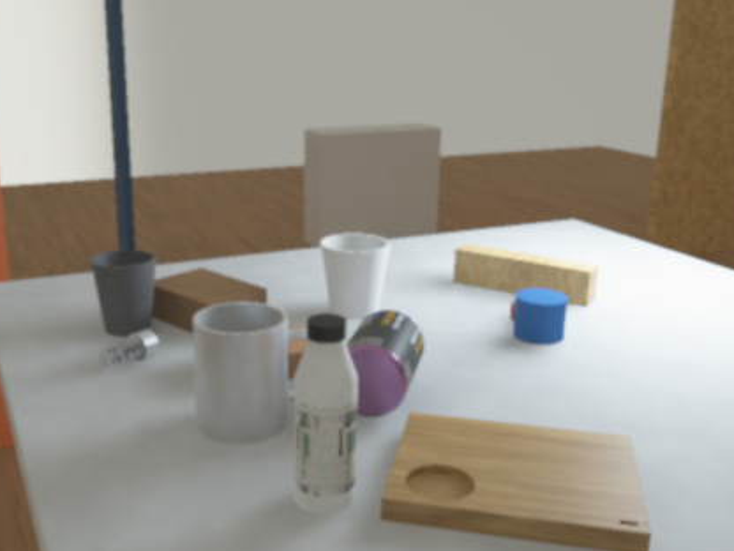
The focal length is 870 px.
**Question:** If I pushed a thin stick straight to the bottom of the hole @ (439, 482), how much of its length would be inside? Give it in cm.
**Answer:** 0.8 cm

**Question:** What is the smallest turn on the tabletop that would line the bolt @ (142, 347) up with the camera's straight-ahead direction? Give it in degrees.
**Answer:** 35°

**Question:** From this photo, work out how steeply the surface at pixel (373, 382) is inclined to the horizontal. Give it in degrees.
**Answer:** 90°

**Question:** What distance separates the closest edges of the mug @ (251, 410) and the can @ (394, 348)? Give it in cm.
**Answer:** 1.1 cm

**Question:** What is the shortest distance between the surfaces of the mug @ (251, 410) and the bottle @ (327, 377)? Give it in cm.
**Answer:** 8.5 cm

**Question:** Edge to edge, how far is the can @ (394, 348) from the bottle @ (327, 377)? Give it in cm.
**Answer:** 12.1 cm

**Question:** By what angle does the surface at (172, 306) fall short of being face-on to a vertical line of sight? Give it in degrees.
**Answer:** 90°

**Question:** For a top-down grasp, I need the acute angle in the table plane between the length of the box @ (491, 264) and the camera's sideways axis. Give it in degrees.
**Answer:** 30°

